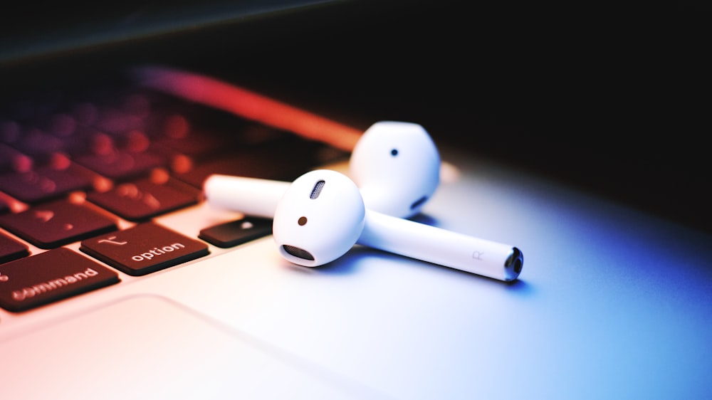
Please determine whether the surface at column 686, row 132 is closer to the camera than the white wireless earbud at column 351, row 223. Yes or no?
no
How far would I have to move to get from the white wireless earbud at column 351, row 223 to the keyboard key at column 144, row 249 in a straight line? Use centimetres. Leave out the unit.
3.2
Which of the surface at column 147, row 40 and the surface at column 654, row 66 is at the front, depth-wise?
surface at column 147, row 40
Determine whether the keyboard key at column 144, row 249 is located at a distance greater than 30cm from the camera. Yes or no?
no
